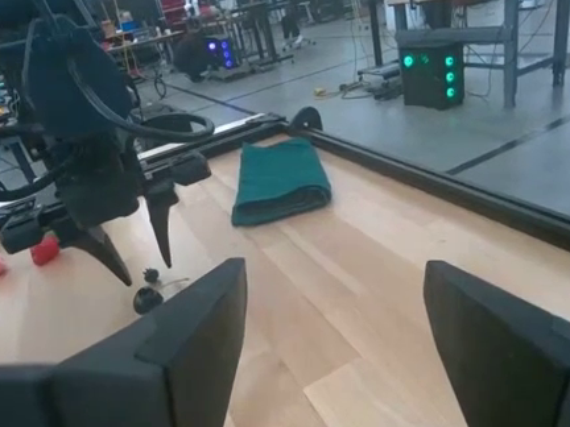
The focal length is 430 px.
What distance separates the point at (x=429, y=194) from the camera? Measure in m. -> 0.476 metres
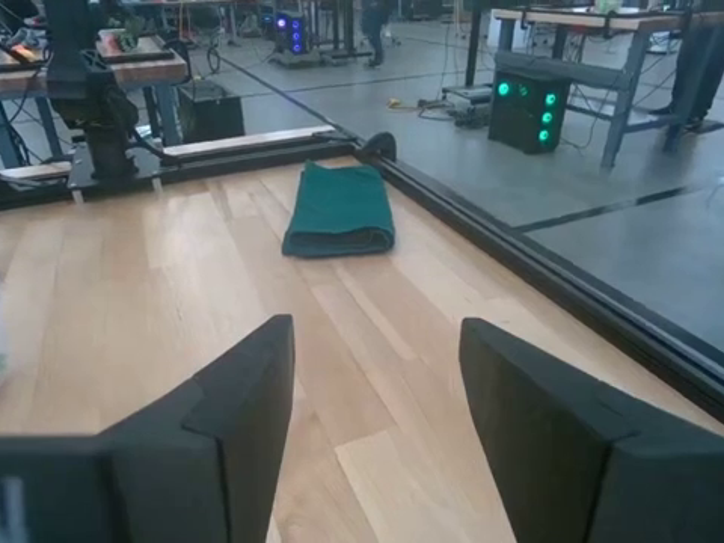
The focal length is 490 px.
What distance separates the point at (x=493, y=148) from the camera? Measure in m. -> 3.327 metres
